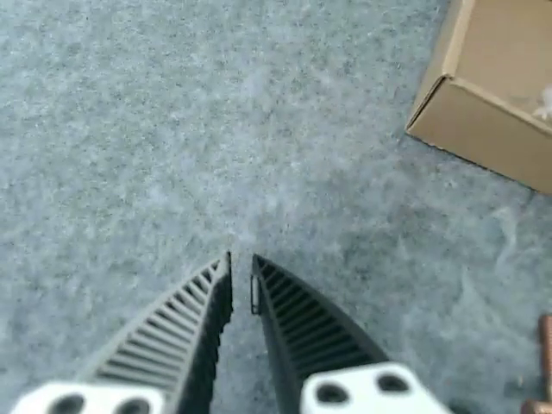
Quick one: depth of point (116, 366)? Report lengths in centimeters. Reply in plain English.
It's 8.2 cm away.
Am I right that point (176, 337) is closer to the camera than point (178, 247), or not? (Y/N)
Y
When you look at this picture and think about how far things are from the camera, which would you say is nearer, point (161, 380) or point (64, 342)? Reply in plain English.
Point (161, 380) is the nearer one.
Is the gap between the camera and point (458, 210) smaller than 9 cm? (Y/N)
N
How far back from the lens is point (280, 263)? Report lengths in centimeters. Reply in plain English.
16.6 cm.
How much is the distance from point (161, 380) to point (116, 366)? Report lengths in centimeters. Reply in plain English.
Approximately 1.2 cm.
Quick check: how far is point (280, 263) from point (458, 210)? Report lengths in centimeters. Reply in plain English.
approx 8.7 cm
